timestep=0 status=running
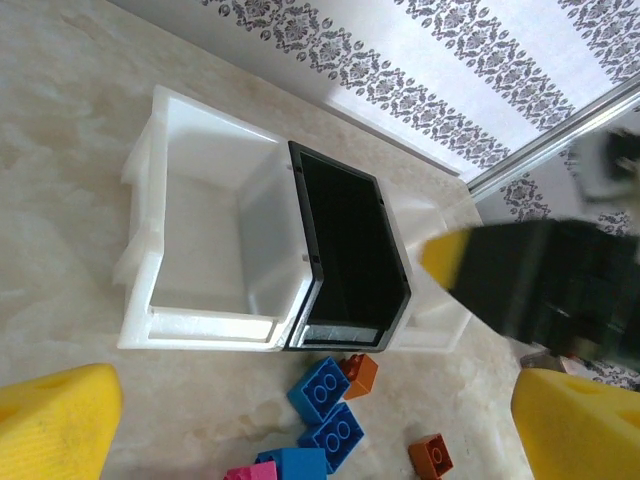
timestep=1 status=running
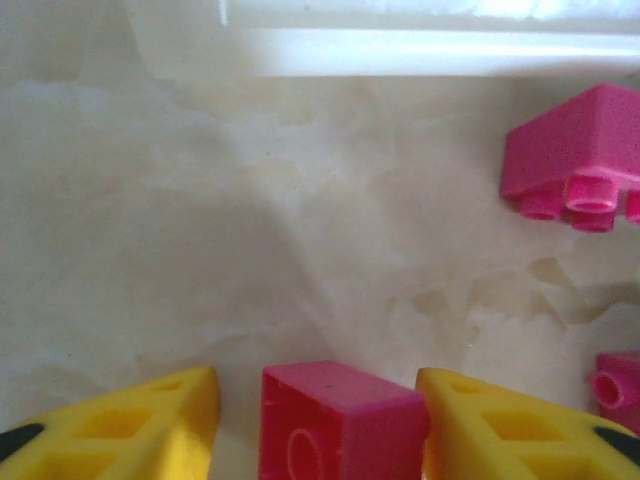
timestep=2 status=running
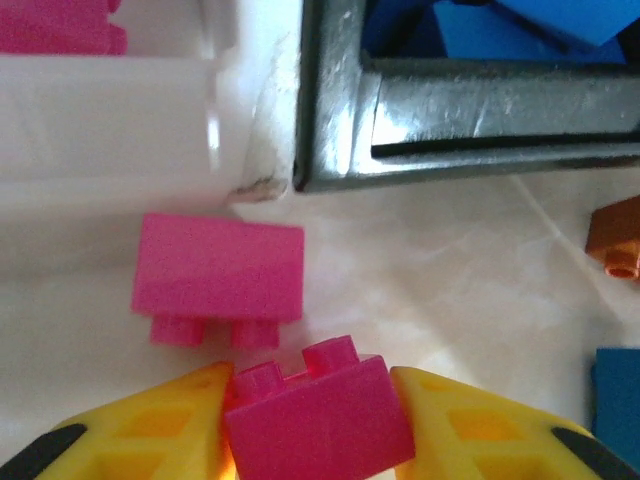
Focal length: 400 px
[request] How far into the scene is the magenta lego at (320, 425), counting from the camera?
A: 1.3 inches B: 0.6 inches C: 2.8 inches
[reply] C
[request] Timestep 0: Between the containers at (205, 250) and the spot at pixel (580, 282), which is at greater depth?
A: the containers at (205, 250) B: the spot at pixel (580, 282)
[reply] A
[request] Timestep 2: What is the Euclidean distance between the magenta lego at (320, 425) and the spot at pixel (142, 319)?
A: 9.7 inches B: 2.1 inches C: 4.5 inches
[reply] B
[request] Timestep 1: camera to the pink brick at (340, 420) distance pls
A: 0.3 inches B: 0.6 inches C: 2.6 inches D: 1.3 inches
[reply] C
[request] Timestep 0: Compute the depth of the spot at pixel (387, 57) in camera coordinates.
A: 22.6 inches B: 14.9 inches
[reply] A
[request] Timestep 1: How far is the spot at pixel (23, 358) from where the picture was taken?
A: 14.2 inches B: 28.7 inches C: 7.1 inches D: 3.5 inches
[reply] D
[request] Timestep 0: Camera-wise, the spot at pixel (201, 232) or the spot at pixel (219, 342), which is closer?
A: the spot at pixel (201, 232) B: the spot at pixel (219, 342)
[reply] B
